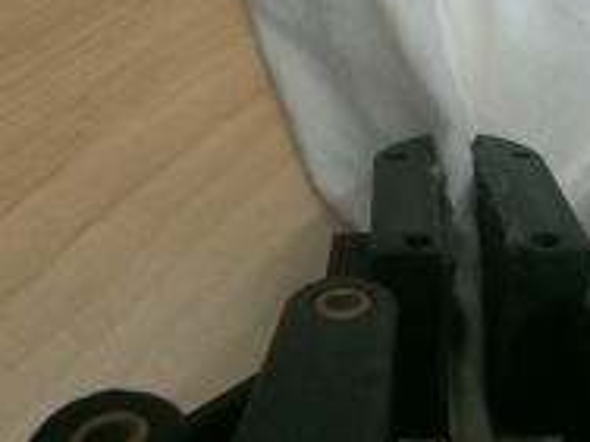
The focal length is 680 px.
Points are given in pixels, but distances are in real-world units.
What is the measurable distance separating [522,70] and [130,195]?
71 millimetres

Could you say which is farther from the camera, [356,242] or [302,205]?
[302,205]

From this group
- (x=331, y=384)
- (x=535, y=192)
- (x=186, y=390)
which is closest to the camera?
(x=331, y=384)

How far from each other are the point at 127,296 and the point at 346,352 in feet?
0.197

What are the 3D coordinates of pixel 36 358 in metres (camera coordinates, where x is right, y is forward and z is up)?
(-0.040, 0.114, -0.021)

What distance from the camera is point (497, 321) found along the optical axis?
0.079m

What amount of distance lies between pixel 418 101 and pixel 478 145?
12mm

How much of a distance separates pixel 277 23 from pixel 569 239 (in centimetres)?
7.0

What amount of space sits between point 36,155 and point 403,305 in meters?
0.083

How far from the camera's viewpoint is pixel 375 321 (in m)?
0.069

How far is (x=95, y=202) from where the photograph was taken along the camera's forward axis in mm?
126

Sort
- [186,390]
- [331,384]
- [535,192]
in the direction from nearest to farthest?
[331,384] → [535,192] → [186,390]

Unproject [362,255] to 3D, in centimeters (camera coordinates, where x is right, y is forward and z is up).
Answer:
(0.9, 8.6, -0.4)

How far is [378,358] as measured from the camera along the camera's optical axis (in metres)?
0.064

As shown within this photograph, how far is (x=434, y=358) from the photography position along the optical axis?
77 mm

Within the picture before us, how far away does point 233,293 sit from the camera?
11.4 cm

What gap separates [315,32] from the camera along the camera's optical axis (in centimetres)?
11.7

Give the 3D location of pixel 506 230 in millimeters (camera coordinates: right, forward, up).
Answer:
(25, 76, -1)

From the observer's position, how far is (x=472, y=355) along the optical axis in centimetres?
8.6

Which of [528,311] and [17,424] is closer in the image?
[528,311]

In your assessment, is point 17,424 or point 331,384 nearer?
point 331,384

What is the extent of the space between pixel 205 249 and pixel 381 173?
1.52 inches

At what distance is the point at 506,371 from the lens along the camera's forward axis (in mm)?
78
